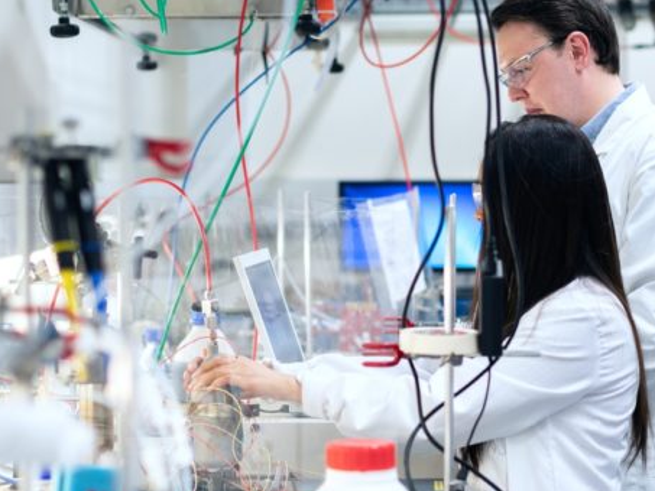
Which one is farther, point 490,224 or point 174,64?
point 174,64

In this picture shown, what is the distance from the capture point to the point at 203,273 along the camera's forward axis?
6.73 feet

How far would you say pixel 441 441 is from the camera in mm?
1545

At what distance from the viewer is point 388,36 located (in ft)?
13.1

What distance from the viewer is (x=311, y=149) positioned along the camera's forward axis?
405 centimetres

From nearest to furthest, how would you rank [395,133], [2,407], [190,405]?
[2,407] < [190,405] < [395,133]

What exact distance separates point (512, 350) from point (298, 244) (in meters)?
0.97

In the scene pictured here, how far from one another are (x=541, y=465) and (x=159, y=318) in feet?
2.33

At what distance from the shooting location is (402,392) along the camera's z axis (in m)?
1.54

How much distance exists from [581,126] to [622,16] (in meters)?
1.73

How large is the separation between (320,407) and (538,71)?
2.34 ft

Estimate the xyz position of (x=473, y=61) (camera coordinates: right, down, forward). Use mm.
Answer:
(465, -587, 4009)

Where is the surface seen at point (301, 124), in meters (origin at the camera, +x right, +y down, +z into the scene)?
(-0.08, -0.38, 4.04)

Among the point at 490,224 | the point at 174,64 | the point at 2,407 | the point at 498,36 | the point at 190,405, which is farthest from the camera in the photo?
the point at 174,64

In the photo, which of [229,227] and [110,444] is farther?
[229,227]

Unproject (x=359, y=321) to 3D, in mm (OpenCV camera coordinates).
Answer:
(59, 140, 2326)

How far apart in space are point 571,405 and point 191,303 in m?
0.69

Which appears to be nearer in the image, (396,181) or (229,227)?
(229,227)

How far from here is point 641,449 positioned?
1676 mm

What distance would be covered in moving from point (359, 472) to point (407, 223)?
4.25 ft

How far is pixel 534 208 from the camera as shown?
5.01 ft

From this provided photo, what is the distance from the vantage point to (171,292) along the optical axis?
78.5 inches

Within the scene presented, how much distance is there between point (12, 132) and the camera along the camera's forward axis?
0.88 m
